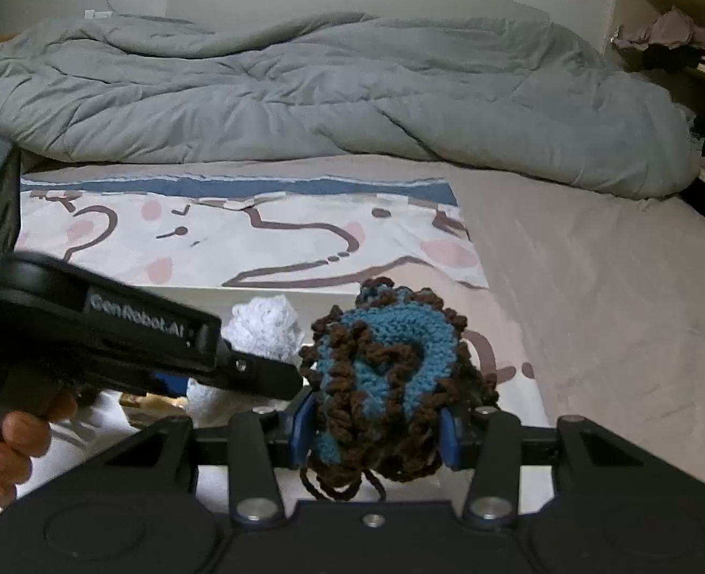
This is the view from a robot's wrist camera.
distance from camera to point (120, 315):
10.6 centimeters
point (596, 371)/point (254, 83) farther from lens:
point (254, 83)
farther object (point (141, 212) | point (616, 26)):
point (616, 26)
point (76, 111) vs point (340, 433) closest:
point (340, 433)
